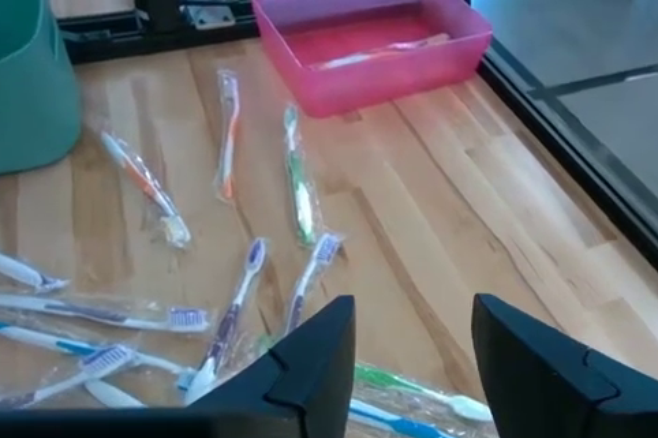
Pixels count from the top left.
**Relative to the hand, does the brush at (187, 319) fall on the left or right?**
Left, judging by the image.

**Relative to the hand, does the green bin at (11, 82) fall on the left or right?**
Left, judging by the image.

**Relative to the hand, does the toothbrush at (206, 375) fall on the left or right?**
Left, judging by the image.

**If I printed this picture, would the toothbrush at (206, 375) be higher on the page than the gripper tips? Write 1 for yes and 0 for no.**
0.

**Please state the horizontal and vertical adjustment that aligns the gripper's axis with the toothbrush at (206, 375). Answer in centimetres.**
It's 13.3 centimetres left and 14.2 centimetres down.

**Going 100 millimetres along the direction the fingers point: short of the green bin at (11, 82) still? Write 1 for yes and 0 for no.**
1

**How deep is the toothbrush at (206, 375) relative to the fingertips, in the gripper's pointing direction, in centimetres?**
16.2 centimetres forward.

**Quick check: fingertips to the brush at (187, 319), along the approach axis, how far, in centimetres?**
Roughly 20.5 centimetres.

